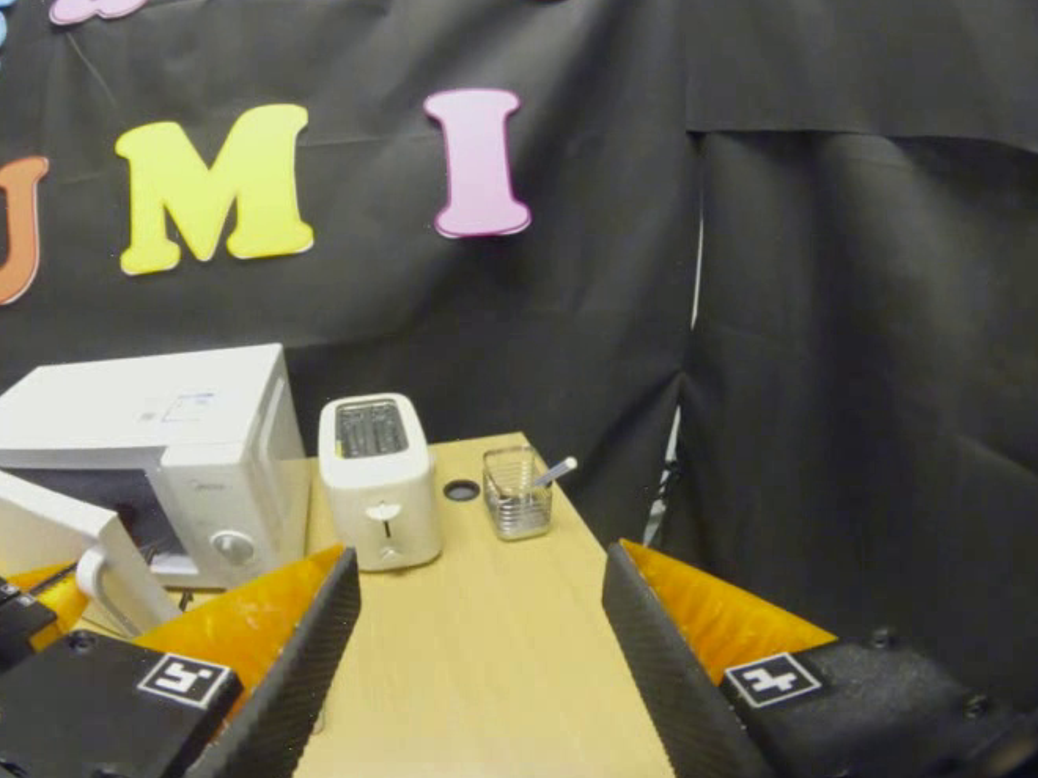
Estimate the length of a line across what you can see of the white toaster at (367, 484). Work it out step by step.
Real size ≈ 11.8 cm
Edges: (323, 490), (431, 476)
Size in the image = √((431 − 323)² + (490 − 476)²) = 109 px
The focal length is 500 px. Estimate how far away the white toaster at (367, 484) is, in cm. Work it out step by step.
Distance = focal length × real size / size in the image = 500 × 11.8 / 109 = 54.1 cm
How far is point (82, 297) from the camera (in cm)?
71.9
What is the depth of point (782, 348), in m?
0.729
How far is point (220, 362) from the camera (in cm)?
60.9
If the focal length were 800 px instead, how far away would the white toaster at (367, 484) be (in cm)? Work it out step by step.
Distance = focal length × real size / size in the image = 800 × 11.8 / 109 = 86.6 cm
